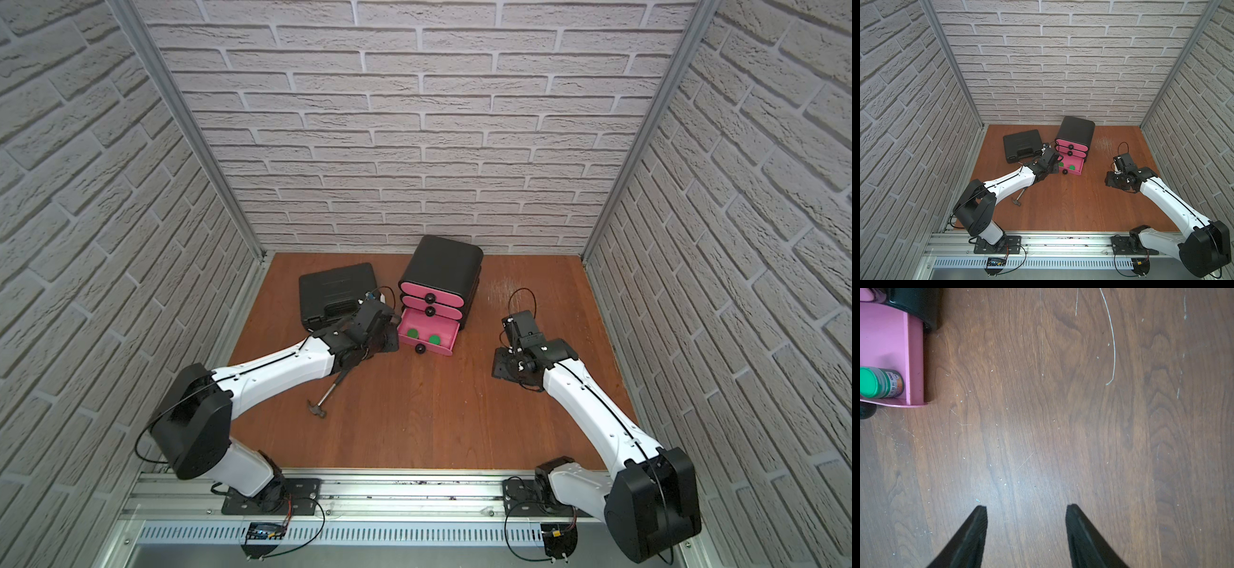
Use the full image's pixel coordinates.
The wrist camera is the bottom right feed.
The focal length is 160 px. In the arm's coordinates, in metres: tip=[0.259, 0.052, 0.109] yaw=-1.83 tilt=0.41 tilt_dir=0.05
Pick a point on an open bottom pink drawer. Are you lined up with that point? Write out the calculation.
Open bottom pink drawer: pixel (866, 333)
Going straight down, the gripper lands at: (1041, 464)
Gap right in the image ~ -0.239 m
Gap up in the image ~ 0.158 m
Image right, in the arm's axes = (cos(yaw), sin(yaw)) = (cos(-1.83), sin(-1.83)) = (-0.256, -0.967)
Image up, in the arm's axes = (-sin(yaw), cos(yaw)) = (0.967, -0.256)
Move = gap right * image right + gap up * image up = -0.239 * (-0.256, -0.967) + 0.158 * (0.967, -0.256) = (0.214, 0.191) m
Target = tip + move = (0.259, 0.052) + (0.214, 0.191) = (0.473, 0.243) m
Length of the move = sqrt(0.214**2 + 0.191**2) = 0.287 m
Lined up (within 0.02 m)? 0.287 >= 0.02, so no
